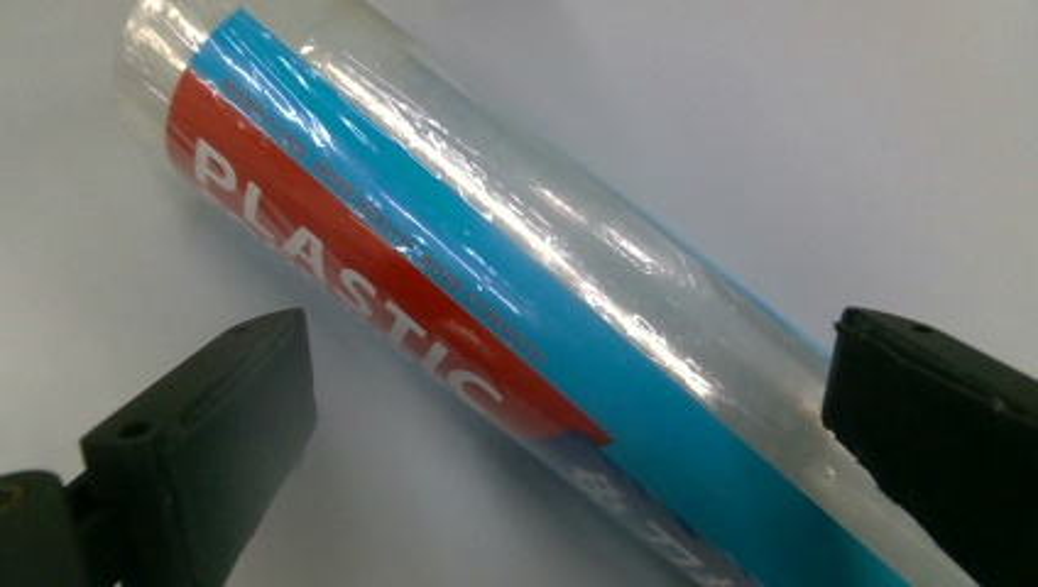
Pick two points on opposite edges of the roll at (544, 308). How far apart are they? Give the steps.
Real size ≈ 5.9 cm
Endpoints: (467, 404), (629, 204)
Size in pixels = √((629 − 467)² + (404 − 204)²) = 257 px
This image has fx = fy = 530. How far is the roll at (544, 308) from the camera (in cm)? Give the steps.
Depth = focal length × real size ÷ size in pixels = 530 × 5.9 ÷ 257 = 12.2 cm
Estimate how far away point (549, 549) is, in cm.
13.8
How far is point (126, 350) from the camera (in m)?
0.14
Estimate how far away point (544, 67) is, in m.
0.18
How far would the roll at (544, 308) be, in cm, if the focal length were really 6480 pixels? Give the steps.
Depth = focal length × real size ÷ size in pixels = 6480 × 5.9 ÷ 257 = 148.8 cm
